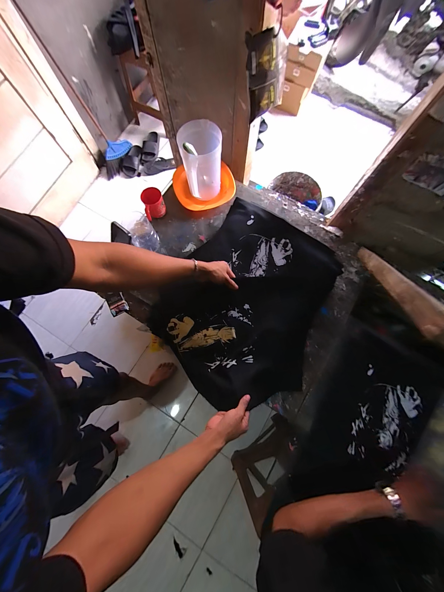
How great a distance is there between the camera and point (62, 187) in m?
1.575

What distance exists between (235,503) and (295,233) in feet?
4.801

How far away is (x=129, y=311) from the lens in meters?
0.753

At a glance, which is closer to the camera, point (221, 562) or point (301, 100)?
point (221, 562)

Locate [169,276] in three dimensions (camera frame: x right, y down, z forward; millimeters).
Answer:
(-109, -41, 462)

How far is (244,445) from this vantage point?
1.222m

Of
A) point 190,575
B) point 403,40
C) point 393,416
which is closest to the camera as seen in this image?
point 393,416

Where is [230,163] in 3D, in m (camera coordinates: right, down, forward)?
(0.032, -0.525, 0.868)

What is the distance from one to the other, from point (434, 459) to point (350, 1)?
114.28 inches

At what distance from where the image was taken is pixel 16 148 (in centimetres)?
119.4

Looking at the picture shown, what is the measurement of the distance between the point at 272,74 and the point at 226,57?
0.157 m

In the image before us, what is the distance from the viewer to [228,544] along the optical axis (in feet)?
3.775

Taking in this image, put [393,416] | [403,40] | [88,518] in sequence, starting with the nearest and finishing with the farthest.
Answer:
[88,518]
[393,416]
[403,40]

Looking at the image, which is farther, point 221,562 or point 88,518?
point 221,562

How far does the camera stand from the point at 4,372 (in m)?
0.236

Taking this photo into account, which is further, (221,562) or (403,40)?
(403,40)

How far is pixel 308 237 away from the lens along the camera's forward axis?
0.670m

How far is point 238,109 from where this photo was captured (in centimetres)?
68.7

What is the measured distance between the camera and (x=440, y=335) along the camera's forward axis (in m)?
0.257

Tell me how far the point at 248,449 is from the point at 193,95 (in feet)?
5.247

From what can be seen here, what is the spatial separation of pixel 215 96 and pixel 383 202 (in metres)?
0.629

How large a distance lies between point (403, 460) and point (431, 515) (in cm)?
17.8

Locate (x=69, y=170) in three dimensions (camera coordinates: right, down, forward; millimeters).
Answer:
(-1065, -878, 1537)
